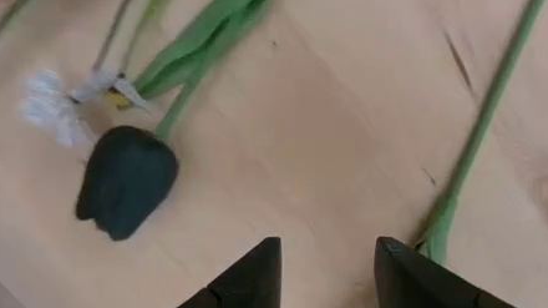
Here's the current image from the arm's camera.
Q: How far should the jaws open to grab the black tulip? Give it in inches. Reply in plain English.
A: 1.2 inches wide.
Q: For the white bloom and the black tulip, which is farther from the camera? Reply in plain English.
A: The white bloom is deeper.
